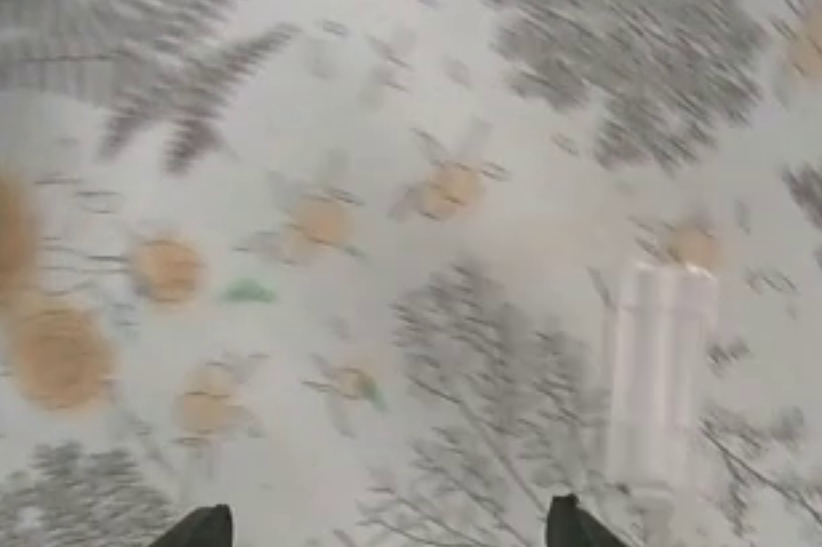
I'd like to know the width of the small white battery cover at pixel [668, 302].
Approx. 2.3 centimeters
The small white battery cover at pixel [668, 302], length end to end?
Approx. 5.8 centimeters
